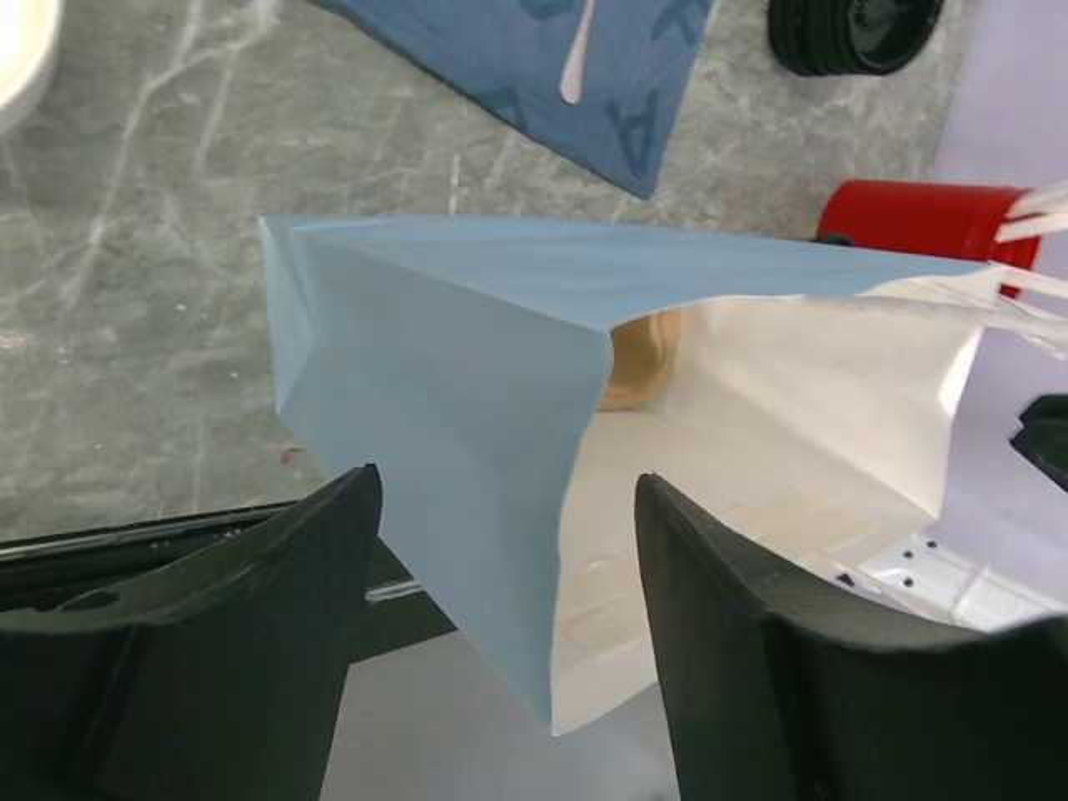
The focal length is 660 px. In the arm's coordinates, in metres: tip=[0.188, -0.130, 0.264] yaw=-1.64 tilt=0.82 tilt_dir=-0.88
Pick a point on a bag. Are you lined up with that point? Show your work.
Bag: pixel (443, 342)
Going straight down, the gripper lands at: (224, 303)
Gap right in the image ≈ 0.011 m
Gap up in the image ≈ 0.022 m, ignoring height (the point only appears below the landing spot because of the viewpoint)
Image right, in the arm's axes = (cos(yaw), sin(yaw)) = (cos(-1.64), sin(-1.64)) = (-0.069, -0.998)
Image up, in the arm's axes = (-sin(yaw), cos(yaw)) = (0.998, -0.069)
Move = gap right × image right + gap up × image up = 0.011 × (-0.069, -0.998) + 0.022 × (0.998, -0.069) = (0.021, -0.012) m
New position = tip + move = (0.188, -0.130) + (0.021, -0.012) = (0.209, -0.142) m
Length of the move = √(0.021² + (-0.012)²) = 0.024 m
Lined up (within 0.02 m)? 0.024 ≥ 0.02, so no
